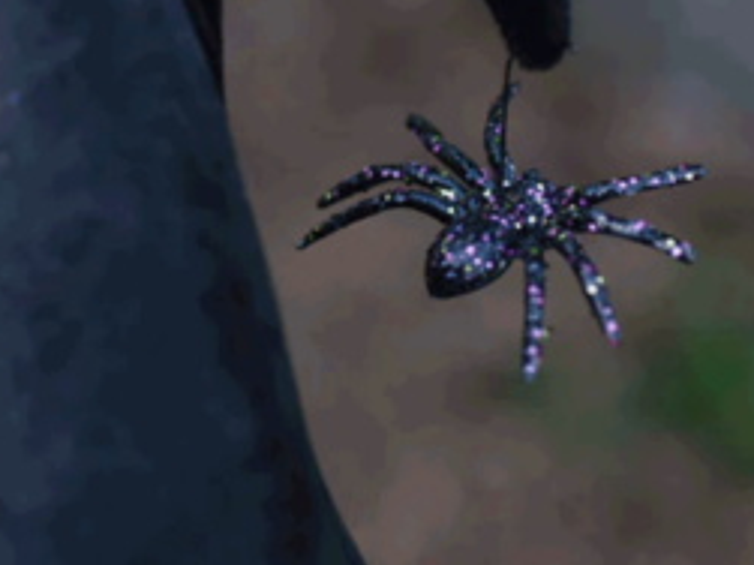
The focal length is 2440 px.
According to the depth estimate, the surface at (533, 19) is 46.9cm from the camera.
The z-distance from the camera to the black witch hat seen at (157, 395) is 42.2cm.
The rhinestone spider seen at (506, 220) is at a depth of 48.7cm.
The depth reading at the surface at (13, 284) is 42.8cm.
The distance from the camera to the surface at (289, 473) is 42.8cm.
